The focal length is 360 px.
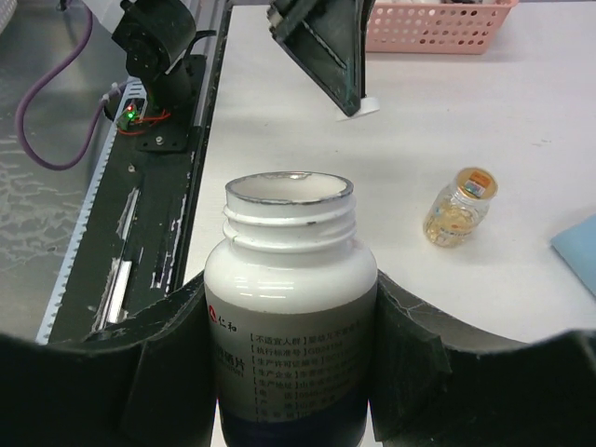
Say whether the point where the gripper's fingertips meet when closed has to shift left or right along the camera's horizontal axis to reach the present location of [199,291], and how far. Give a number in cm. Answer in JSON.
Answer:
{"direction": "left", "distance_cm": 2.7}

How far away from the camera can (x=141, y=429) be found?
2.66 inches

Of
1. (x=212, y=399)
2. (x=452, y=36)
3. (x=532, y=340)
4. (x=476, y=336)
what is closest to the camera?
(x=476, y=336)

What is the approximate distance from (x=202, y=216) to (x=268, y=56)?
1.008 ft

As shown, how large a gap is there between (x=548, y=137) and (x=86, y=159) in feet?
2.04

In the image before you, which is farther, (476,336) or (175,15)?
(175,15)

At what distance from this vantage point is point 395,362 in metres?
0.09

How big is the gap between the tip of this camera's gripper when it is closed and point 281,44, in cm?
19.6

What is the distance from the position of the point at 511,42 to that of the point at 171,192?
0.58 m

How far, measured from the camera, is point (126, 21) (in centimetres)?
39.2

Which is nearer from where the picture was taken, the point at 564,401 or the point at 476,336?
the point at 564,401

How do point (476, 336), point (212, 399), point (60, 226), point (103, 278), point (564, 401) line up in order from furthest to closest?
1. point (60, 226)
2. point (103, 278)
3. point (212, 399)
4. point (476, 336)
5. point (564, 401)

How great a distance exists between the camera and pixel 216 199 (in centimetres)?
44.9

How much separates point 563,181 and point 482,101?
0.16 m

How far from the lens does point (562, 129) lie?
1.621ft

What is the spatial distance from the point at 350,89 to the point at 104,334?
10.15 inches

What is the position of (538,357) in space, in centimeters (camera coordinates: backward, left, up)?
(-4.1, -2.8, -1.5)

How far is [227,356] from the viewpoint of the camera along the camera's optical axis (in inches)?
3.78

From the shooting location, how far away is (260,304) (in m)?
0.09

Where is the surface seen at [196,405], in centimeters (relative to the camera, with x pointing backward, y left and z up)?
(-9.5, 2.7, -4.8)

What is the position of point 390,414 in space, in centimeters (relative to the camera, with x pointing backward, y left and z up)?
(-9.4, -2.4, -5.0)

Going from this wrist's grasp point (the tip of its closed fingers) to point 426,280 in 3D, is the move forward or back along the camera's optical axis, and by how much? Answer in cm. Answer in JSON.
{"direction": "forward", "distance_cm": 24.2}

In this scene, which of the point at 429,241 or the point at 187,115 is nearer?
the point at 429,241

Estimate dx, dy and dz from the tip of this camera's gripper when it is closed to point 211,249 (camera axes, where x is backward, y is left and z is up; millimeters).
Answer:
(-266, 97, -11)

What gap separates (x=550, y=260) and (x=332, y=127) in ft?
1.01

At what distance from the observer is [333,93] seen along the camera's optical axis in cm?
28.7

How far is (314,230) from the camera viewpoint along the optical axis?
88 millimetres
